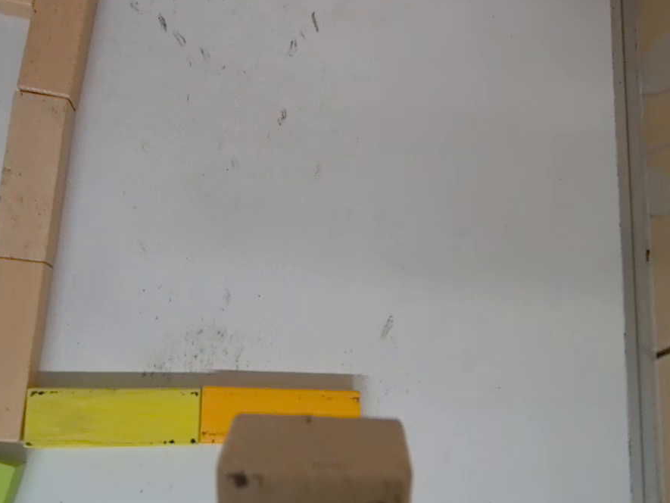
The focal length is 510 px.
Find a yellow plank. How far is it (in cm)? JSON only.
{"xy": [73, 417], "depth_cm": 27.6}
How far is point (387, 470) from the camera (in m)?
0.08
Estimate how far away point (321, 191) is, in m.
0.34
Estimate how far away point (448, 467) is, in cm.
33.6
